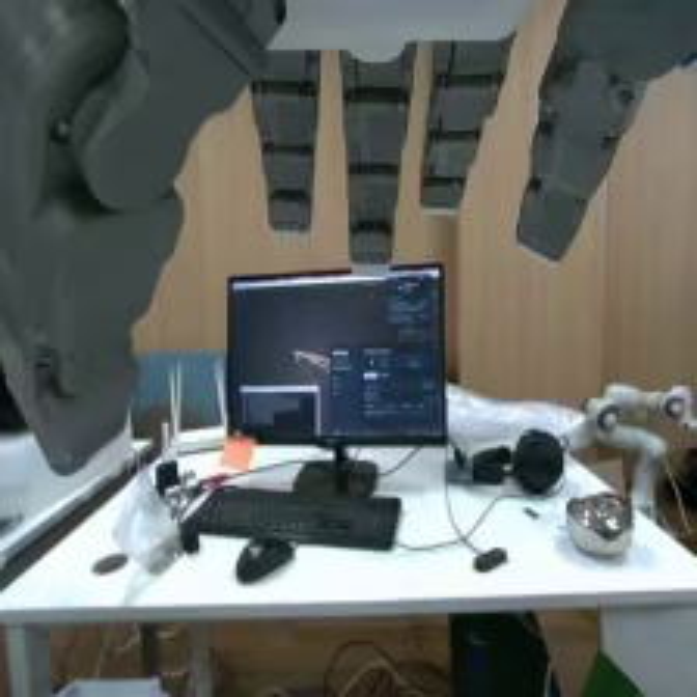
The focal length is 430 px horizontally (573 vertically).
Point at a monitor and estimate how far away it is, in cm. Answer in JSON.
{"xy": [331, 359], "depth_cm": 105.5}
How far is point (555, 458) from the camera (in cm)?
96.7
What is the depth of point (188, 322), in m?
2.836
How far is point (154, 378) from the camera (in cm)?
241.5
